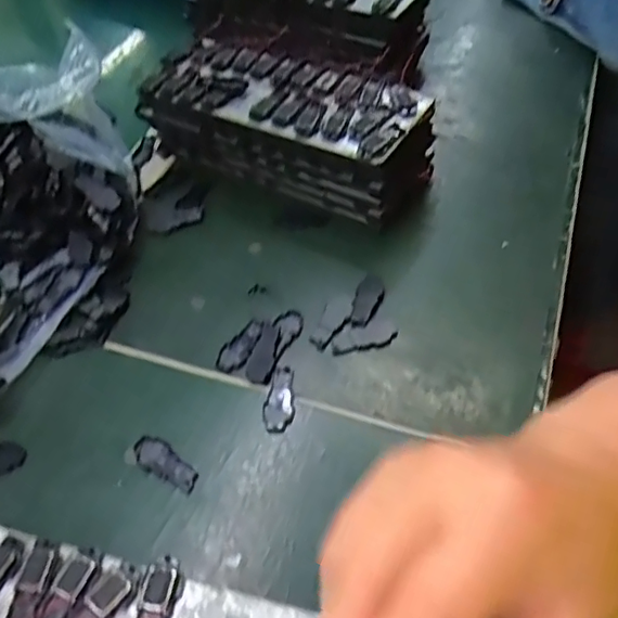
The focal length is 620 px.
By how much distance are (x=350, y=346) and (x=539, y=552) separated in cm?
20.0

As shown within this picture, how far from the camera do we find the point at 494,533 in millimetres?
167

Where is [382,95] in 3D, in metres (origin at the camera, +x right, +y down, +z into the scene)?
(0.049, -0.142, 0.413)

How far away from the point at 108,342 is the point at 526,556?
0.280 meters

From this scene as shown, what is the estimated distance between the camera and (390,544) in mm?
180

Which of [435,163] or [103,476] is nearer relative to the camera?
[103,476]

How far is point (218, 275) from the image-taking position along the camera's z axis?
0.402 m

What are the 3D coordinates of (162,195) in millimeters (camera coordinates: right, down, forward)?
(-109, -84, 460)

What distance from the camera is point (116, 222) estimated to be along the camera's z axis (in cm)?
41.4

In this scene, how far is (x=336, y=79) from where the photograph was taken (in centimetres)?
43.6

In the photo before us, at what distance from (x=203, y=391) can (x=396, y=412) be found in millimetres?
107

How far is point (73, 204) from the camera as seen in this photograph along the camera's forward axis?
420 millimetres

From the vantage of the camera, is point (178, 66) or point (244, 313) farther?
point (178, 66)

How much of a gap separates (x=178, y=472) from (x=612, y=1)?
0.498m

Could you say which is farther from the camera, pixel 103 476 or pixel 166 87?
pixel 166 87

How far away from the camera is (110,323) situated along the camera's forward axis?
379 millimetres

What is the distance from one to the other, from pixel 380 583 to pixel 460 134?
1.232 ft

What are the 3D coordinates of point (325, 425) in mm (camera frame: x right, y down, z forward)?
(9, 61, 327)

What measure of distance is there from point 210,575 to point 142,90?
1.093 feet

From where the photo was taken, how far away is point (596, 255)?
0.785m

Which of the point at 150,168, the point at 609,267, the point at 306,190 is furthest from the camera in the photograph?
the point at 609,267

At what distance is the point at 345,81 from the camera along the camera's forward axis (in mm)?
430

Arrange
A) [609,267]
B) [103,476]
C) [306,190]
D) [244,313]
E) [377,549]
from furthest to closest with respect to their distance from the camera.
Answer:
[609,267] → [306,190] → [244,313] → [103,476] → [377,549]
